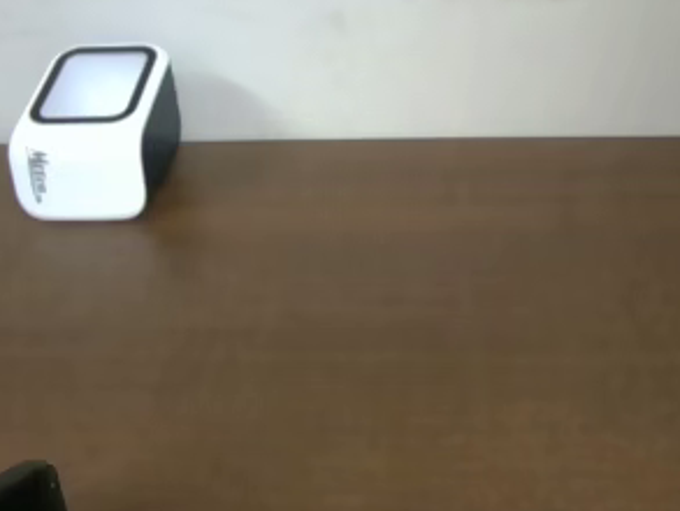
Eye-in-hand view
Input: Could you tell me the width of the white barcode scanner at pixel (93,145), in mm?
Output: Roughly 114mm.
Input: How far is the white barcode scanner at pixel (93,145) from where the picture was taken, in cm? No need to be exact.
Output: Looks like 49cm.
